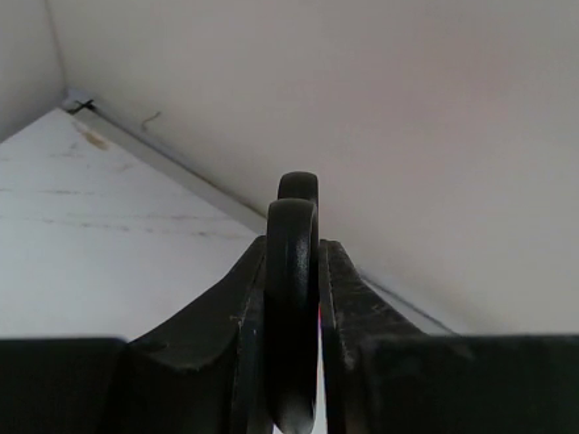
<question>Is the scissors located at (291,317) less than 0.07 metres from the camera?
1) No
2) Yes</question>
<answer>1) No</answer>
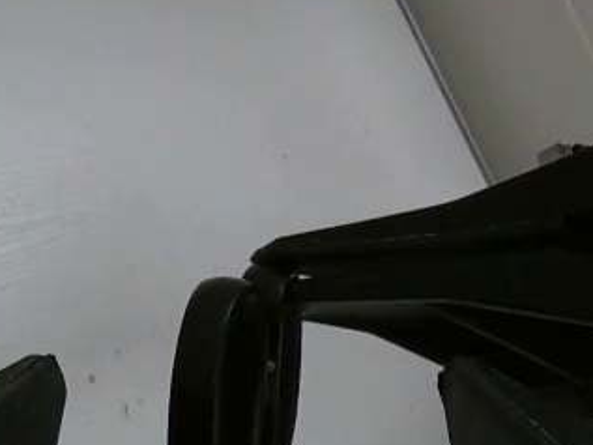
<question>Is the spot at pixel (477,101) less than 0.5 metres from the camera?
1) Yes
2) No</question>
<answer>2) No</answer>
